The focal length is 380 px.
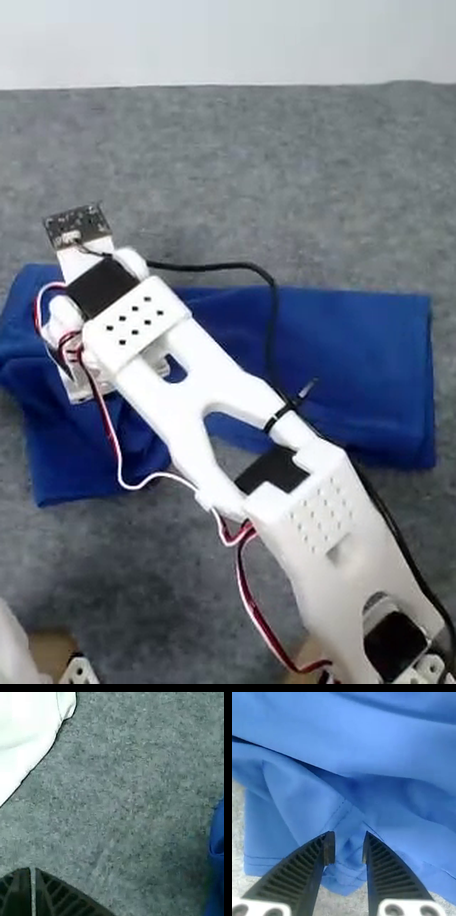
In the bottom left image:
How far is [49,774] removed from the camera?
299 millimetres

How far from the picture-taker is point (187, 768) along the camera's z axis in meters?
0.311

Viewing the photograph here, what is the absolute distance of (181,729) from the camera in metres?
0.319

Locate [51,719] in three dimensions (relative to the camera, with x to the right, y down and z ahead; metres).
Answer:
(-0.048, -0.067, 0.302)

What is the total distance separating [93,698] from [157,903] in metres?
0.169

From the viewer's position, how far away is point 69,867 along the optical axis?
0.282 meters

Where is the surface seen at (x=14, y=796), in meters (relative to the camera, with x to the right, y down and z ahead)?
(-0.076, -0.006, 0.292)

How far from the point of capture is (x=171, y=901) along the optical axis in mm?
284

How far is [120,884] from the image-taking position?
0.282 m

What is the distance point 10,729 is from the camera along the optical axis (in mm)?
295

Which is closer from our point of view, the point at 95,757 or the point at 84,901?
the point at 84,901

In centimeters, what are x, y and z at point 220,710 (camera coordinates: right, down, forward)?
(8.5, -7.4, 32.6)

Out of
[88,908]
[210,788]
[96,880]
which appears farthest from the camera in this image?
[210,788]

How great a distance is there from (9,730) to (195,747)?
14.6 cm

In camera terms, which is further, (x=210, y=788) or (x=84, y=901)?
(x=210, y=788)

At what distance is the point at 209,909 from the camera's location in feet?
0.928

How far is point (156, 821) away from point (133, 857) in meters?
0.032

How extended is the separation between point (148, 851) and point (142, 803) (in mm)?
37

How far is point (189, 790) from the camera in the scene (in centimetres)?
30.6

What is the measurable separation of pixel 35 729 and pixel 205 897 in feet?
0.583

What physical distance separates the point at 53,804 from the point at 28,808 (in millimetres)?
20

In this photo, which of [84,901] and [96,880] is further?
[96,880]

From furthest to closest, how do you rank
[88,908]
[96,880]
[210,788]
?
[210,788]
[96,880]
[88,908]
